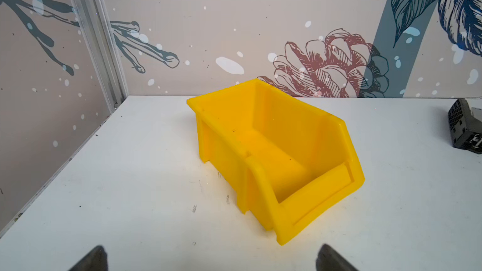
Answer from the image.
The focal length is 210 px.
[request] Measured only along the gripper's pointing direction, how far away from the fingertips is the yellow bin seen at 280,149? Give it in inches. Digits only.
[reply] 8.0
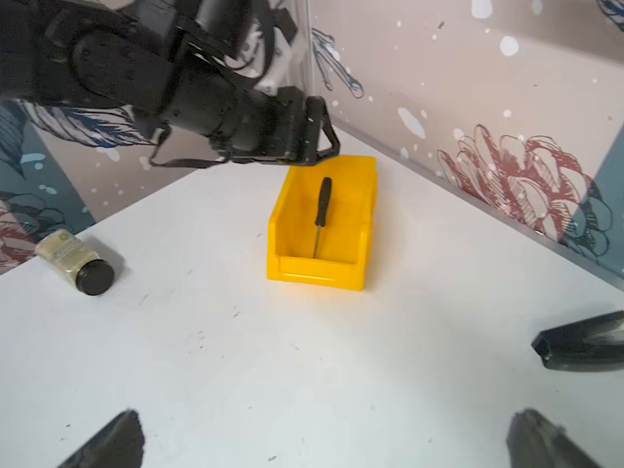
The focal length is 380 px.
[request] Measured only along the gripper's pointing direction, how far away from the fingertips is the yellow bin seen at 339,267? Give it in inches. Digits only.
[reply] 12.3
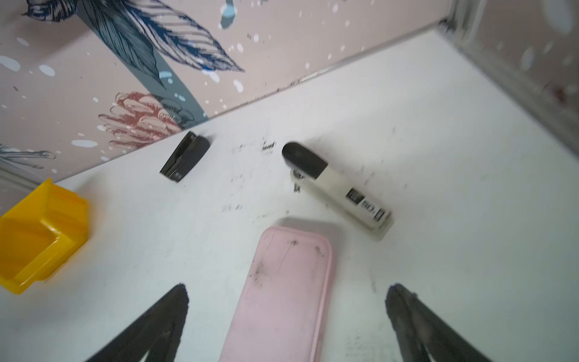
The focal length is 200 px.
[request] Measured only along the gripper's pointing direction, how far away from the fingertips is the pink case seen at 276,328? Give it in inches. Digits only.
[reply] 1.9
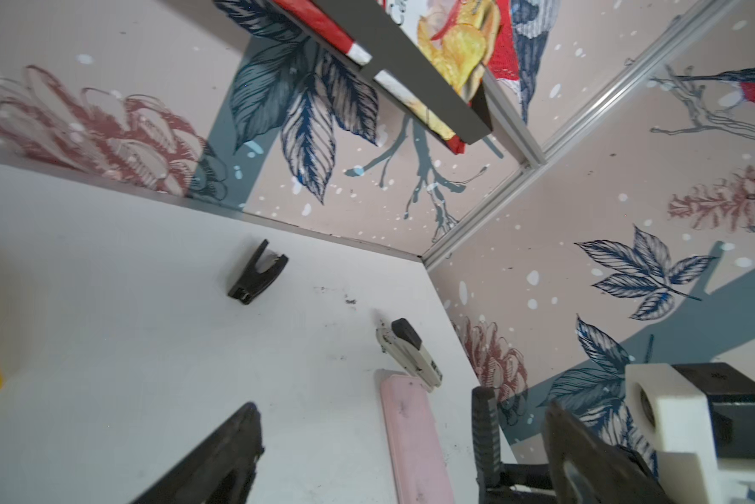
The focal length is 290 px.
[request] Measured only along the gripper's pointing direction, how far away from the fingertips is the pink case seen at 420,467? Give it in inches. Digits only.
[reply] 6.9
